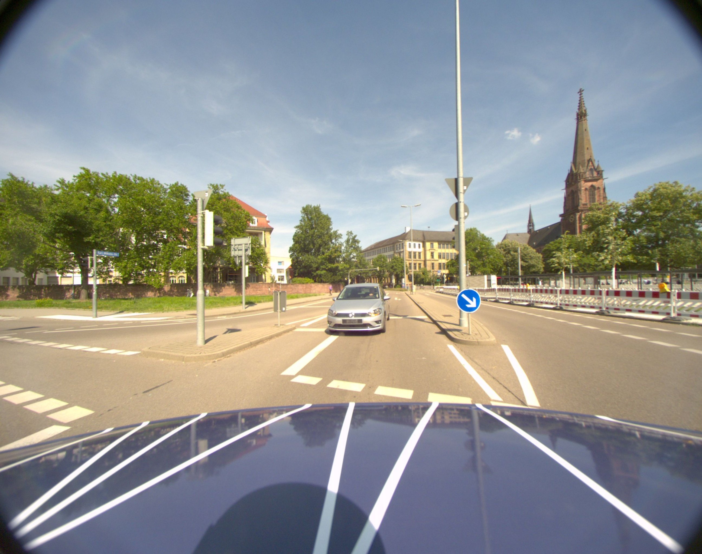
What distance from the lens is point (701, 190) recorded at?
1747 inches

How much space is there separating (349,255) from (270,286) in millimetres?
23408

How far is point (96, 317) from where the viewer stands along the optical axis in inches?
495

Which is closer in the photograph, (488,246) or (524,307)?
(524,307)

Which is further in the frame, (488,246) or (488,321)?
(488,246)

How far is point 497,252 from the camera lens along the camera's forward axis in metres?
79.4

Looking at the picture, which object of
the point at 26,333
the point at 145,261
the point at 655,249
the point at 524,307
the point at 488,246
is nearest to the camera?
the point at 26,333

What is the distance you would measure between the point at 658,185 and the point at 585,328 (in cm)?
6695

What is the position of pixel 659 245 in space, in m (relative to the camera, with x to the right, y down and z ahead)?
(60.79, -6.74, 48.84)

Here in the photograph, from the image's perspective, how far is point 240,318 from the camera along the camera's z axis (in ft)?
46.0

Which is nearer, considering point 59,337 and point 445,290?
point 59,337

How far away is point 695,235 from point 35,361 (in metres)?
80.1

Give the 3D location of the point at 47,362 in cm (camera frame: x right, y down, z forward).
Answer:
(-682, 186, 551)

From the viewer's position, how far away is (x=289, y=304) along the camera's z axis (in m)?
22.7

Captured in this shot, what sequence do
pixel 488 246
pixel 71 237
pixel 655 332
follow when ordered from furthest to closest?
1. pixel 488 246
2. pixel 71 237
3. pixel 655 332

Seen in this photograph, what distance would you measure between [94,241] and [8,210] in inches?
1100

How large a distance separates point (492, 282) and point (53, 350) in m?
43.6

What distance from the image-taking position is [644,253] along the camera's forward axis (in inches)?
1920

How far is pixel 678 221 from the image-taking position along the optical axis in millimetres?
45848

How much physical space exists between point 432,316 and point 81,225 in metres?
29.5

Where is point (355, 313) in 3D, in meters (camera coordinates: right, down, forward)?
(0.08, 0.97, 7.08)

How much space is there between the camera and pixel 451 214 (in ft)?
24.6

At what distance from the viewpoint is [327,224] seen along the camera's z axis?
66058mm
